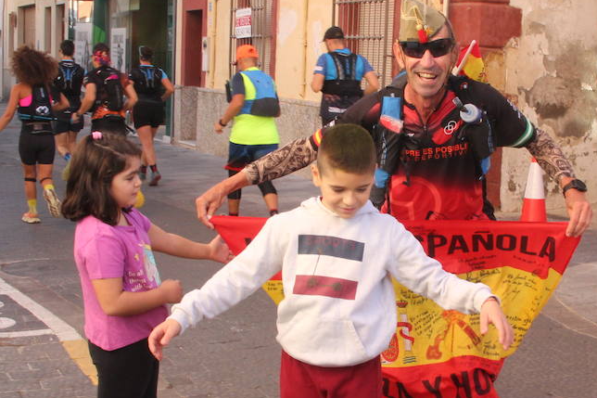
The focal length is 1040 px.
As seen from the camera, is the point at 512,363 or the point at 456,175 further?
the point at 512,363

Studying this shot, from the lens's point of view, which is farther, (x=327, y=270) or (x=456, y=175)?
(x=456, y=175)

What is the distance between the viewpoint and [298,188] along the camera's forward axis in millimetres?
13658

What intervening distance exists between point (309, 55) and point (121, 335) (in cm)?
1151

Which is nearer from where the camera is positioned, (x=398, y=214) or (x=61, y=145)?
(x=398, y=214)

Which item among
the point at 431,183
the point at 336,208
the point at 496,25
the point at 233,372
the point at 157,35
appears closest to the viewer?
the point at 336,208

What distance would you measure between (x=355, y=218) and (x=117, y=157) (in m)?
0.88

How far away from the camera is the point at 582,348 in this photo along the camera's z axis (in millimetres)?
6161

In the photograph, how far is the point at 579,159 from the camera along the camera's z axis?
11481 mm

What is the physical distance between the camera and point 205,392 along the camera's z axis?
5.26 m

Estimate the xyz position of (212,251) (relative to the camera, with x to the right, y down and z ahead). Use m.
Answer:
(-0.29, 0.18, 3.59)

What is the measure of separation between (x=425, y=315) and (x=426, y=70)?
860 millimetres

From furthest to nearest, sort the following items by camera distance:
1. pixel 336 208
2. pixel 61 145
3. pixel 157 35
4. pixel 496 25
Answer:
pixel 157 35
pixel 61 145
pixel 496 25
pixel 336 208

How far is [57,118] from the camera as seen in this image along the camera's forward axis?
1129 centimetres

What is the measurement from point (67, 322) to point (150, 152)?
23.0 ft

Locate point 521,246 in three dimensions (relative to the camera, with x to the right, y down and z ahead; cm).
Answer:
(79, 17, 364)

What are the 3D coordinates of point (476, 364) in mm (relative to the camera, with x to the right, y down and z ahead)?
(607, 564, 3508)

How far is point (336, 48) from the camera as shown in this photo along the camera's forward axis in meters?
10.7

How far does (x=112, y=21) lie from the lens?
80.7 feet

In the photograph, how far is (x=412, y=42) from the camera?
362 cm

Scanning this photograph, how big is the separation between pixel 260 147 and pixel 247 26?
709cm

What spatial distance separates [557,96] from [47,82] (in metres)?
5.44

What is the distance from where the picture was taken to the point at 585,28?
37.8 ft
